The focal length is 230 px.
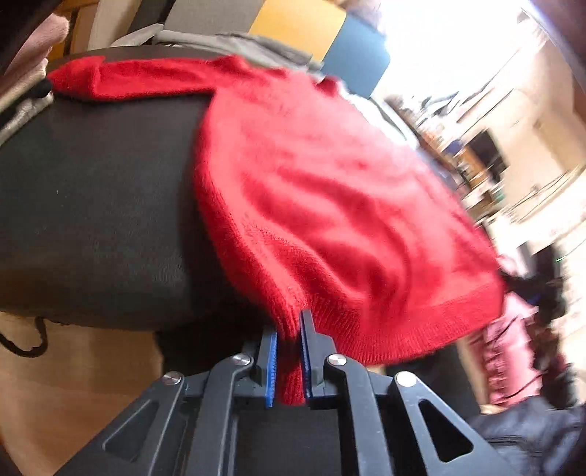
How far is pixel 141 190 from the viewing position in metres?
0.132

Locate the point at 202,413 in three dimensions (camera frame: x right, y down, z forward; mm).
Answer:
(-24, 44, 47)

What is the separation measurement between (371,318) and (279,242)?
0.316 ft

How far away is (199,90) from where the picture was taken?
0.710 feet

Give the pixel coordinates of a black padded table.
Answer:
[92, 205]

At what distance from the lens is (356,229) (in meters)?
0.201

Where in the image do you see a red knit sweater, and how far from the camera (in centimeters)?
(330,198), 20.5 centimeters

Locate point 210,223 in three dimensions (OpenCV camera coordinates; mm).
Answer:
(-46, -17, 124)

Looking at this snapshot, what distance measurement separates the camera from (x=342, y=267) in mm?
169

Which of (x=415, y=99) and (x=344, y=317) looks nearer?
(x=344, y=317)

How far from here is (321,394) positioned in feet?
0.205

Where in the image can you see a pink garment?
(509, 352)

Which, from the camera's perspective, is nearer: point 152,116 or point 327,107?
point 152,116

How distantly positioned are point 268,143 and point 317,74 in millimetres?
904

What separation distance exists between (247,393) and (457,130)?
2035mm

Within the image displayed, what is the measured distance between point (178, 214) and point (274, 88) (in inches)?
11.21

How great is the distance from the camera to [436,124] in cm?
118.0

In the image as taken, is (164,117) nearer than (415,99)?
Yes

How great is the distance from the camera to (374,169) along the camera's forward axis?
0.286m

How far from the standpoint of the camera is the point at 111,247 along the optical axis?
0.106 m
